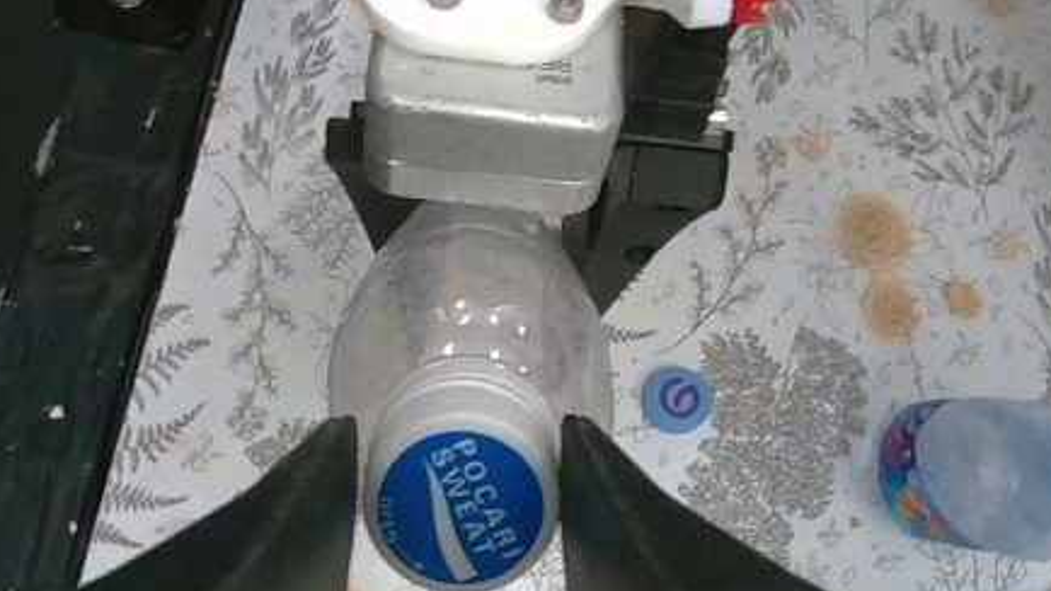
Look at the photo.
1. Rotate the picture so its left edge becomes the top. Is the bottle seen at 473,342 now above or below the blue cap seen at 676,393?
Above.
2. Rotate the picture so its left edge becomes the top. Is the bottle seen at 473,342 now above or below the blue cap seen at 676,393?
Above.
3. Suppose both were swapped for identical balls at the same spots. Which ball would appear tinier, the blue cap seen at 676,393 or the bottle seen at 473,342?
The blue cap.
